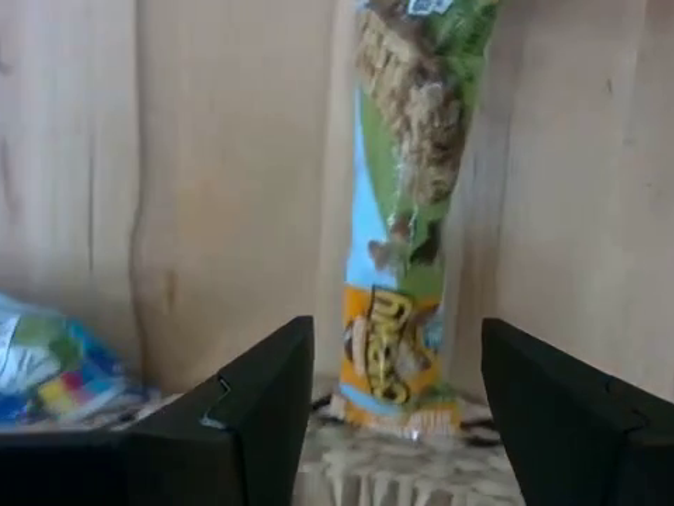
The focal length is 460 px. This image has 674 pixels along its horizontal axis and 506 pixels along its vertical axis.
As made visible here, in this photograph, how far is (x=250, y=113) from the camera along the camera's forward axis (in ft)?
0.44

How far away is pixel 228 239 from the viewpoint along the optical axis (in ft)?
0.46

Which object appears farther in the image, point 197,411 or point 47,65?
point 47,65

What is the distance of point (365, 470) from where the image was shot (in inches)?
5.64

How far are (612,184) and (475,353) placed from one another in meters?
0.07

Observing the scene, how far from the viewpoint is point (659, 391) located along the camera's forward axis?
14.3cm

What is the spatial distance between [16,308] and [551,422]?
0.453ft

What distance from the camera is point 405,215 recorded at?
0.11 metres

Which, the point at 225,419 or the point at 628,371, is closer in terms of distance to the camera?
the point at 225,419

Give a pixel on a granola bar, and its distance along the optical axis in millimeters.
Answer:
[402,211], 112 millimeters

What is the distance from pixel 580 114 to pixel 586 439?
10.2 cm

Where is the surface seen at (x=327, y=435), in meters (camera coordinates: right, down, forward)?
(-0.003, 0.057, 0.142)

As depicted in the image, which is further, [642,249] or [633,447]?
[642,249]

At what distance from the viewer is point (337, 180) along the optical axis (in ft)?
0.45

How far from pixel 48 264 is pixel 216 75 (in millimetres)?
77

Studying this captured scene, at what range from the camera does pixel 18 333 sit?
0.417ft

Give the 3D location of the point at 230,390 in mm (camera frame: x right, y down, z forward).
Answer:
(-16, 21, 69)

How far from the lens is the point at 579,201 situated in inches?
5.30
